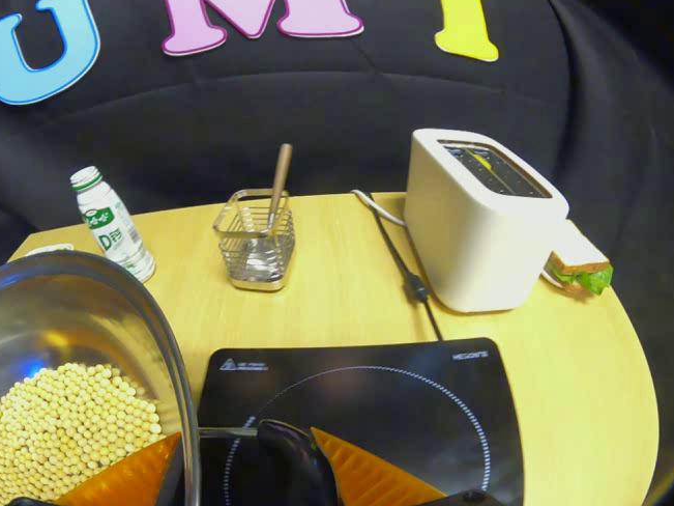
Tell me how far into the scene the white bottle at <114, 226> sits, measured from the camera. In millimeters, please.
360 mm
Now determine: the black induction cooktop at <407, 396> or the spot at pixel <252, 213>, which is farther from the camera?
the spot at pixel <252, 213>
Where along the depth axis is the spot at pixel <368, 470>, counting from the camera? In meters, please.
0.090 m
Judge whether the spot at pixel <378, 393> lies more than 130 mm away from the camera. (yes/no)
yes
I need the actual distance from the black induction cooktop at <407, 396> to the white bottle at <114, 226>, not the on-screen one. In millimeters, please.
404 mm
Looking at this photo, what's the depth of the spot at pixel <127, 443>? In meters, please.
0.127 m
